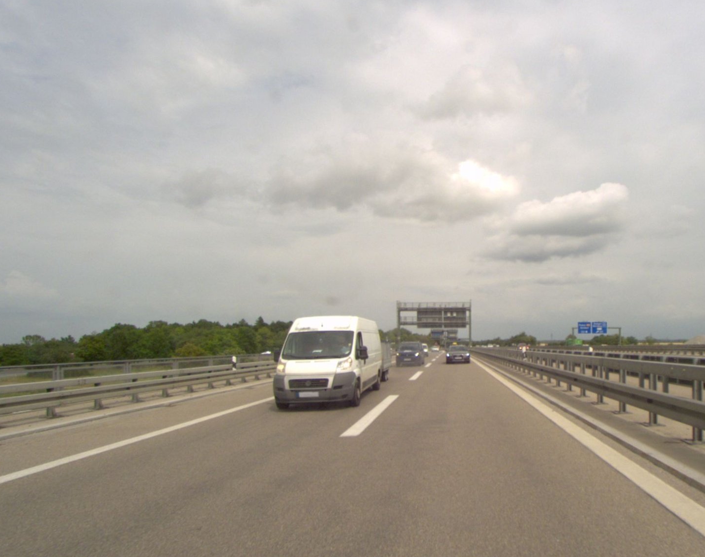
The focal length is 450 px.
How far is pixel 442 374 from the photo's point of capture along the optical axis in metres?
22.9

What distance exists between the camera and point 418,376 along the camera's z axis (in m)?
21.7

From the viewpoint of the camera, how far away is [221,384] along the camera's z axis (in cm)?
2015

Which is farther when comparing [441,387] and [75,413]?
[441,387]

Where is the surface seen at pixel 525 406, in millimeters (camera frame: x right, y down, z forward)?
(4414, 3191, 10424)

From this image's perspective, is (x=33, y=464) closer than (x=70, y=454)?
Yes

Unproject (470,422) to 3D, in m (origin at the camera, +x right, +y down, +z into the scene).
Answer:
(2.47, 2.97, 8.74)

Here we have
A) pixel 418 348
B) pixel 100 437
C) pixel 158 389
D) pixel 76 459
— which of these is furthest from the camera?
pixel 418 348

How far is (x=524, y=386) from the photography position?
576 inches

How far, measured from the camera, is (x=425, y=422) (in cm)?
902

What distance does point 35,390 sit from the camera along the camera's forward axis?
1095cm

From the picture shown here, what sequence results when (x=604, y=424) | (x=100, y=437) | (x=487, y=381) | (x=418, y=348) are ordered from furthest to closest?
1. (x=418, y=348)
2. (x=487, y=381)
3. (x=100, y=437)
4. (x=604, y=424)

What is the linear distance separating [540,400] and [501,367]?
51.5 ft

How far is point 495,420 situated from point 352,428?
301 cm

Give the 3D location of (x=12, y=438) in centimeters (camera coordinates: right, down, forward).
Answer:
(-636, 316, 984)

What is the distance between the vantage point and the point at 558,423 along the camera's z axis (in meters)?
7.97

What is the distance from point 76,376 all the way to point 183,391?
447cm

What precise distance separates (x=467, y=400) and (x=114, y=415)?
30.0 feet

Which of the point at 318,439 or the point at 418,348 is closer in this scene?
the point at 318,439

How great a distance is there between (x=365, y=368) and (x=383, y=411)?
196cm

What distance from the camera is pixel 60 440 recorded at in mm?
9754

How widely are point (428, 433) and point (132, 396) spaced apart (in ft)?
29.6

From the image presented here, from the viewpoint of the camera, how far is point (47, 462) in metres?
7.69
